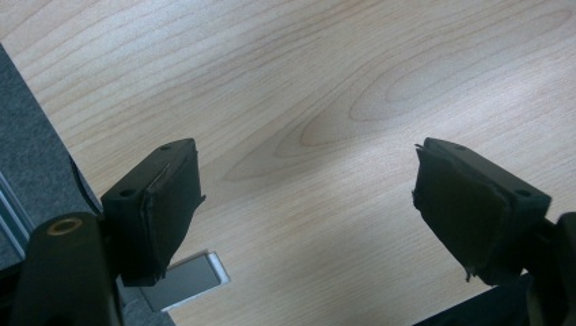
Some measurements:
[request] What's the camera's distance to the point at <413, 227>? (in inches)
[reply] The point at <413, 227> has a depth from the camera of 6.6 in.
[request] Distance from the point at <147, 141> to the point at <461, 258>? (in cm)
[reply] The straight-line distance between the point at <461, 258> and the point at <147, 141> is 15.2 cm.
